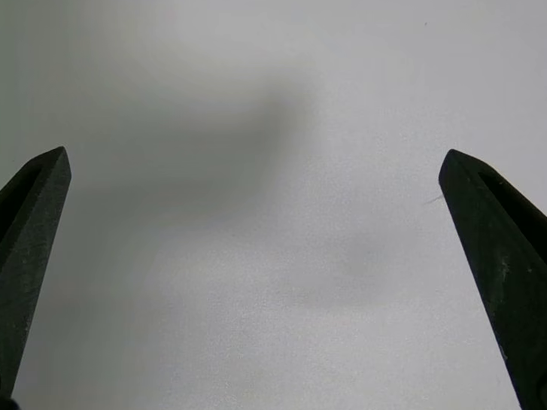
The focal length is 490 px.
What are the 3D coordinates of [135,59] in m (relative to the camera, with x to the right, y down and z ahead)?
(-0.057, -0.060, 0.195)

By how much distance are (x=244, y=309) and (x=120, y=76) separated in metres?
0.112

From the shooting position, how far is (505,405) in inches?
9.42

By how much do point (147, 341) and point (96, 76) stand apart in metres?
0.115

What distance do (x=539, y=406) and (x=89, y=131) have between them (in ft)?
0.568

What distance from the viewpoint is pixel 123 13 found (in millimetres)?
192

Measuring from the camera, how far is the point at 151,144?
0.200 m

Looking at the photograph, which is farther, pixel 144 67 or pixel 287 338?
pixel 287 338

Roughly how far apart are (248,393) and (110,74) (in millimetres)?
150

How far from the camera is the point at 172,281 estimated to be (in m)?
0.207

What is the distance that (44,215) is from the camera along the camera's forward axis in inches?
3.82

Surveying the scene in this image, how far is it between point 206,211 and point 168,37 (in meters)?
0.074

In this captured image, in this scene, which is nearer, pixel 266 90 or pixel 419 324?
pixel 266 90

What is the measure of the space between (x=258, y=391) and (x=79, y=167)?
125 millimetres

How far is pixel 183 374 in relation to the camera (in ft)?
0.695

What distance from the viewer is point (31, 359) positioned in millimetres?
199

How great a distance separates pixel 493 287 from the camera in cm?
10.1

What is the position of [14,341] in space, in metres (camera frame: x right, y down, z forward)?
(-0.046, 0.024, 0.082)

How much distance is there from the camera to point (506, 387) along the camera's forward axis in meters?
0.239

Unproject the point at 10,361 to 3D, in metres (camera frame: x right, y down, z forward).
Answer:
(-0.045, 0.027, 0.080)
